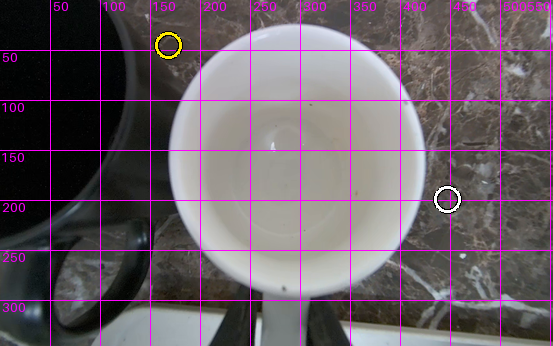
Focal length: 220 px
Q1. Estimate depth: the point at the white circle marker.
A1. That's 0.154 m.

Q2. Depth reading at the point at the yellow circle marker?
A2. It's roughly 0.165 m from the lens.

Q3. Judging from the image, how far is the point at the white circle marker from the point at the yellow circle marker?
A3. Close to 0.233 m.

